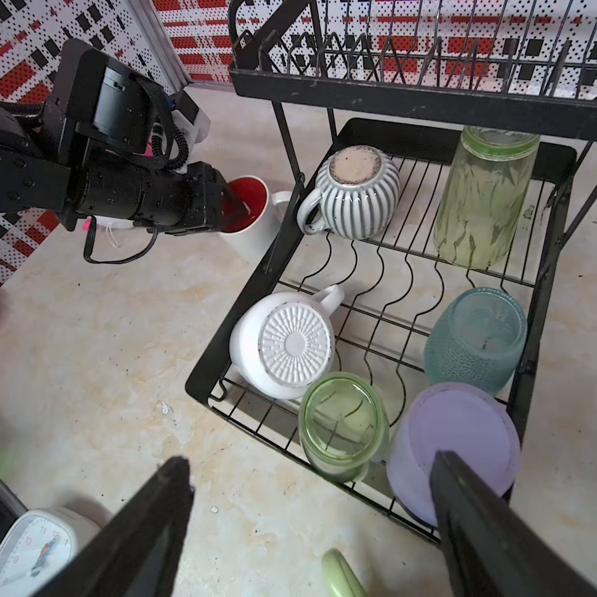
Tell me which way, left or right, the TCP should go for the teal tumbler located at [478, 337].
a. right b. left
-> a. right
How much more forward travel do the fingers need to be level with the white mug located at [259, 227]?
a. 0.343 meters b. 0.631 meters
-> a. 0.343 meters
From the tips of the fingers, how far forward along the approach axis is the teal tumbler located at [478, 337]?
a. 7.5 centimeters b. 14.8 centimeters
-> b. 14.8 centimeters
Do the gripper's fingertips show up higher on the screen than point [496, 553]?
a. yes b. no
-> a. yes
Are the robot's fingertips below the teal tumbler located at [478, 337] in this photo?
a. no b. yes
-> b. yes
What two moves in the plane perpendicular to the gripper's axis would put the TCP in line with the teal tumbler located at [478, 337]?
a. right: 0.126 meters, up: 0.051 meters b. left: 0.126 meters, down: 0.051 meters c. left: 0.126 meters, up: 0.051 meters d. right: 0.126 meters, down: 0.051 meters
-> d. right: 0.126 meters, down: 0.051 meters
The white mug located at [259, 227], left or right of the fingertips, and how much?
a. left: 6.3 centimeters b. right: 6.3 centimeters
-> a. left: 6.3 centimeters
